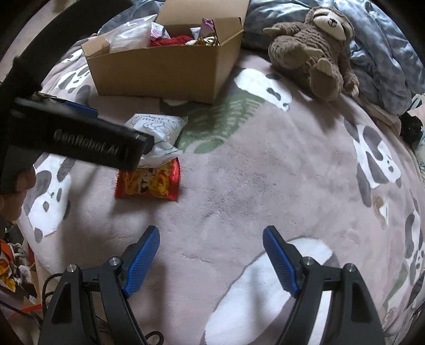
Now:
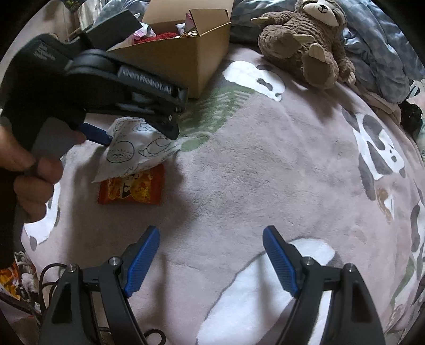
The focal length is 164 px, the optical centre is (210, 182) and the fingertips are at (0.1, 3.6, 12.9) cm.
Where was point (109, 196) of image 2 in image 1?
[126, 190]
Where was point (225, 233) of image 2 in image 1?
[236, 230]
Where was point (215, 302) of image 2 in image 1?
[224, 294]
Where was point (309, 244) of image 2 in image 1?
[309, 243]
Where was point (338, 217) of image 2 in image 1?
[336, 220]
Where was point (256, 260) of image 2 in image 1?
[262, 256]
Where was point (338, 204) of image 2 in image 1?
[336, 208]
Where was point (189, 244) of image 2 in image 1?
[203, 239]
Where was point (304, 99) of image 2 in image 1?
[309, 109]
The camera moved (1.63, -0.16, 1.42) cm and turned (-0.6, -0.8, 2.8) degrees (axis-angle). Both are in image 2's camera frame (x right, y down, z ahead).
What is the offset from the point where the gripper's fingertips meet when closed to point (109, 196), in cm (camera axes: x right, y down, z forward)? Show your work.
In image 1: (126, 190)
Lens distortion: too large to triangulate
Depth by eye ~ 14.9 cm
Right of the camera ~ -10.7 cm
Down from the camera ~ 1.4 cm
From the fingertips = (right, down, depth) - fingertips = (-10.7, 1.4, 14.9) - (0.1, 3.6, 12.9) = (-10.8, -2.2, 2.0) cm
Between the fingers? no
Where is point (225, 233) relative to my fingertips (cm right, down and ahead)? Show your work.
In image 1: (236, 230)
Lens distortion: small
Without the rotation = (236, 230) rotated by (0.6, 0.8, -2.8) degrees = (241, 227)
Disparity in x = 241 - 225 = 16 px
Pixels from centre = 241 - 210 = 31 px
Depth = (focal length * move right - pixels from centre * move ahead) / disparity = (164 * 1.63 - 31 * 1.42) / 16 = (267.32 - 44.02) / 16 = 223.3 / 16 = 14.0 cm
Right of the camera ~ 1.3 cm
Down from the camera ~ 4.5 cm
From the fingertips = (right, down, depth) - fingertips = (1.3, 4.5, 14.0) - (0.1, 3.6, 12.9) = (1.2, 0.9, 1.1) cm
Between the fingers? maybe
